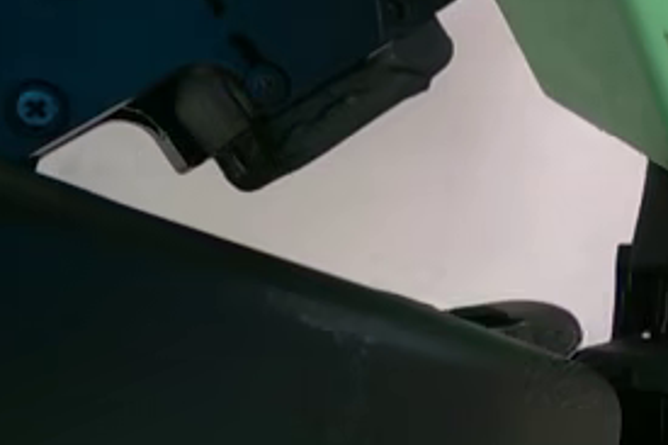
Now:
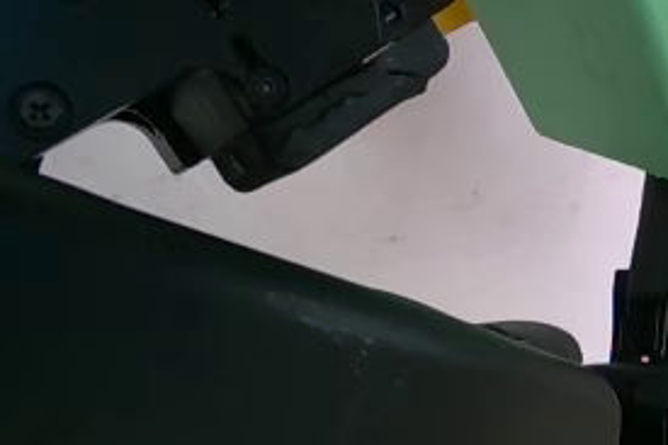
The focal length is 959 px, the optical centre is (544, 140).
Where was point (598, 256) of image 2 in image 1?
hidden
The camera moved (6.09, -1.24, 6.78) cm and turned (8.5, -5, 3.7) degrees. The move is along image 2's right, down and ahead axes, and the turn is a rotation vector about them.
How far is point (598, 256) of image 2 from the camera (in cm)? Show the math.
In image 1: hidden, so can't triangulate
Depth by eye ≈ 38.8 cm
